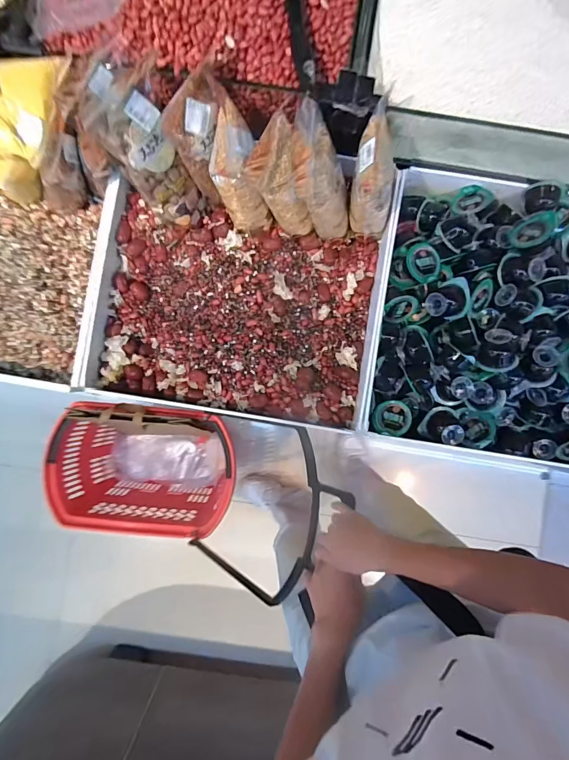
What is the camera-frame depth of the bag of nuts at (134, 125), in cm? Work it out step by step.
Edges: (107, 46), (166, 222)
Real size across the view ≈ 24.3 cm
Apparent size = √((166 − 107)² + (222 − 46)²) = 186 px
Focal length ≈ 390 px
Depth = focal length × real size / apparent size = 390 × 24.3 / 186 = 51.0 cm
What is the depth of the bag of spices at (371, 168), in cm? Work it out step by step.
Edges: (384, 97), (363, 237)
Real size across the view ≈ 18.8 cm
Apparent size = √((384 − 363)² + (237 − 97)²) = 142 px
Depth = focal length × real size / apparent size = 390 × 18.8 / 142 = 51.6 cm
